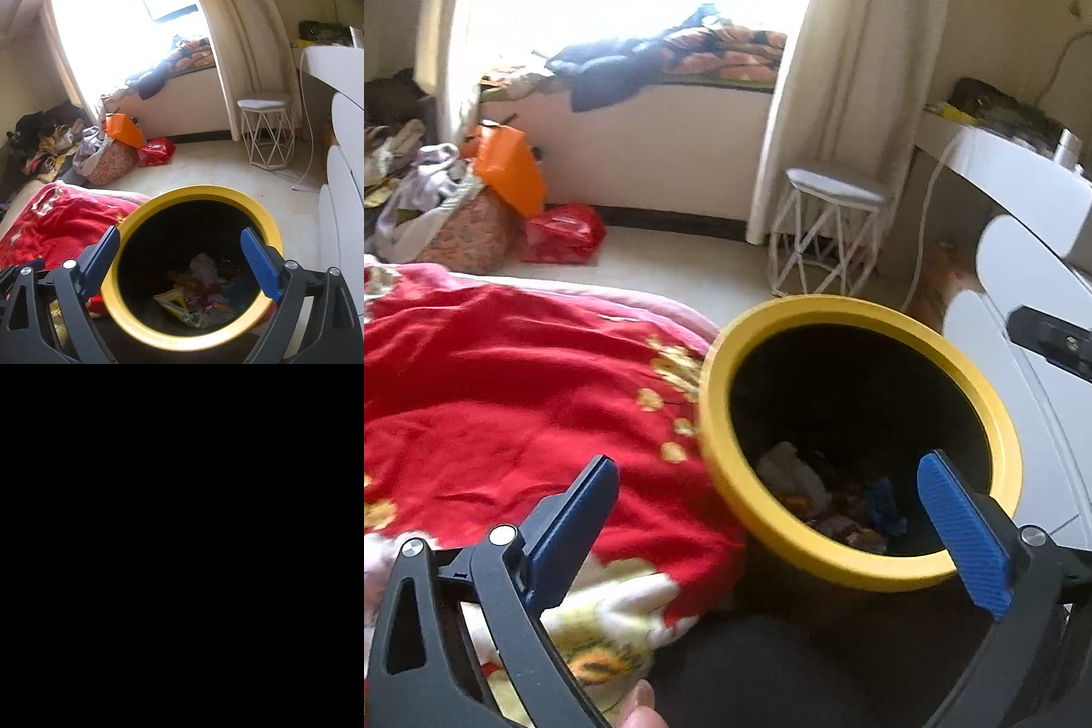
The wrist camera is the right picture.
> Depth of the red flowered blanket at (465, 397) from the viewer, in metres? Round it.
~0.25 metres
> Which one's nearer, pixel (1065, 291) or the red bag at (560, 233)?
pixel (1065, 291)
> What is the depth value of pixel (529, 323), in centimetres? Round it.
~29 centimetres
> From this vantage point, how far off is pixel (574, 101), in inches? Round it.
~44 inches
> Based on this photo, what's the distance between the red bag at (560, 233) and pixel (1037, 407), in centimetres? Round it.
~153 centimetres
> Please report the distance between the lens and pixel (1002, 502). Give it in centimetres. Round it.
~20 centimetres
